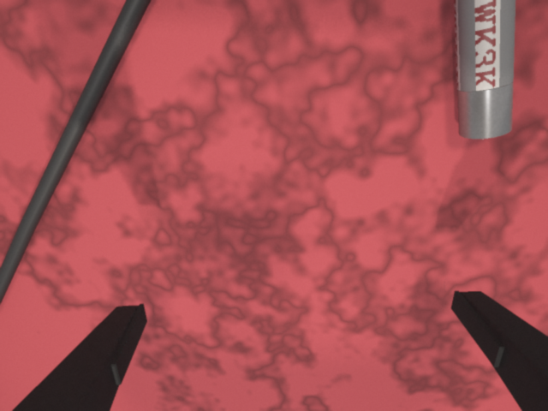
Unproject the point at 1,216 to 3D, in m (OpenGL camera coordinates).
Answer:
(-0.111, -0.004, -0.147)

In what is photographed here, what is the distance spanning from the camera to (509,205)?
12.9 cm

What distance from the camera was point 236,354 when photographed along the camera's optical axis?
0.171 meters

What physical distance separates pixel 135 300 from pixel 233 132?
3.55 inches

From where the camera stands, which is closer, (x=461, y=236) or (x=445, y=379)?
(x=461, y=236)

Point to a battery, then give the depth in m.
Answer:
(485, 67), 0.098 m

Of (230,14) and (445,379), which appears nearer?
(230,14)

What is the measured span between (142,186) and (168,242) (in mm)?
26

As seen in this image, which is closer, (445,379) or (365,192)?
(365,192)

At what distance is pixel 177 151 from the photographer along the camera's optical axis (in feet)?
0.424

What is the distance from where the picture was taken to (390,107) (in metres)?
0.118

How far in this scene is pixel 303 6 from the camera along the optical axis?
4.22 inches

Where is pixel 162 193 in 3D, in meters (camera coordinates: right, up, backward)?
(-0.042, 0.005, -0.137)

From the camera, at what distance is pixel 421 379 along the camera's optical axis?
0.169 meters

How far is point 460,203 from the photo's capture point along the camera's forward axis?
0.428ft

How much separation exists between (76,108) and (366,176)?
101mm

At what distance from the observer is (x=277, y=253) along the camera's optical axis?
0.476 ft

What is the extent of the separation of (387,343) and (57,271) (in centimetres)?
14.9
